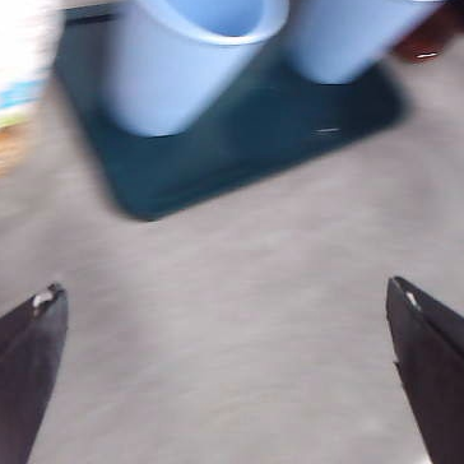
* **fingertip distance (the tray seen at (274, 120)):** 30.8 cm
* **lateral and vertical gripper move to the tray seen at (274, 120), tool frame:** 3.3 cm right, 5.1 cm down
